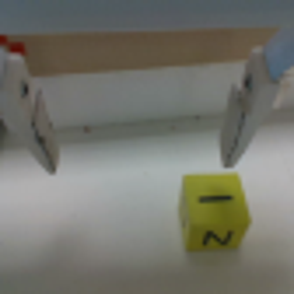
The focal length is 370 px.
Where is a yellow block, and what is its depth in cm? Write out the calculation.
Pixel: (215, 208)
Edges: (212, 178), (217, 247)
Apparent size = √((217 - 212)² + (247 - 178)²) = 69 px
True size ≈ 4.1 cm
Depth = focal length · true size / apparent size = 370 · 4.1 / 69 = 22.0 cm
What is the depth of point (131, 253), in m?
0.22
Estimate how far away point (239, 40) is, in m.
0.22
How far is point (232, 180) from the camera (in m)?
0.21
